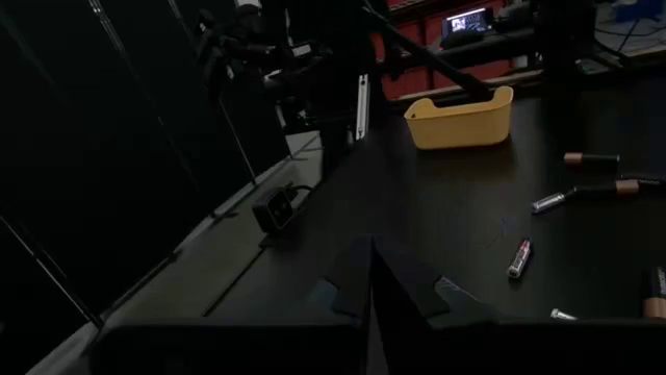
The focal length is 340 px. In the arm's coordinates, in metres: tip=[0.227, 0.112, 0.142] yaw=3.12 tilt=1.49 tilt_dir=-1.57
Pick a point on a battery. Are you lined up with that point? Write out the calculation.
Battery: pixel (526, 248)
Going straight down, the gripper lands: below the picture
Gap right in the picture ≈ 0.115 m
Gap up in the picture ≈ 0.152 m
Picture right, in the arm's axes = (cos(yaw), sin(yaw)) = (cos(3.12), sin(3.12)) = (-1.000, 0.022)
Picture up, in the arm's axes = (-sin(yaw), cos(yaw)) = (-0.022, -1.000)
Move = gap right × picture right + gap up × picture up = 0.115 × (-1.000, 0.022) + 0.152 × (-0.022, -1.000) = (-0.118, -0.149) m
Goal = tip + move = (0.227, 0.112) + (-0.118, -0.149) = (0.109, -0.037) m
Distance to move = √((-0.118)² + (-0.149)²) = 0.190 m
Lined up (within 0.02 m)? 0.190 ≥ 0.02, so no
